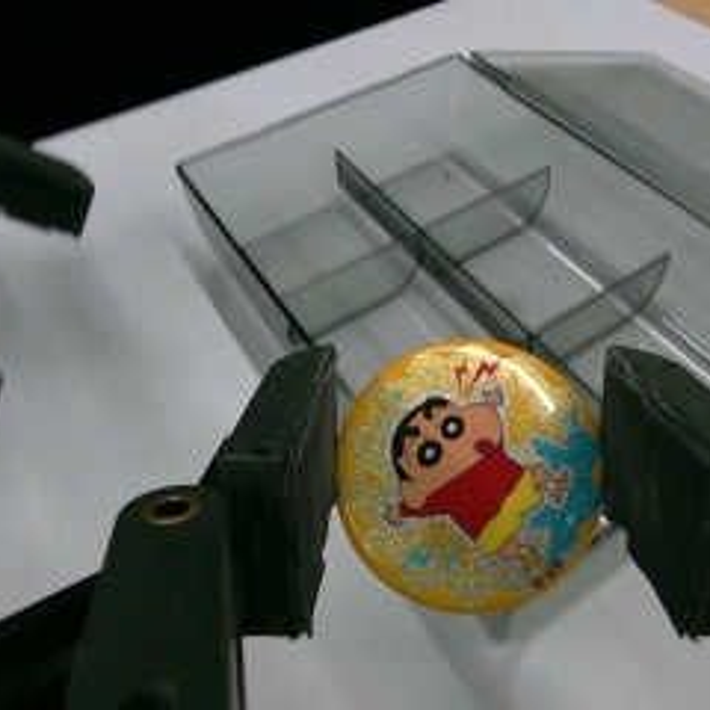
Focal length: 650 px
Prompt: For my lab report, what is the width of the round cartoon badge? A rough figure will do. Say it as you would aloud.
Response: four centimetres

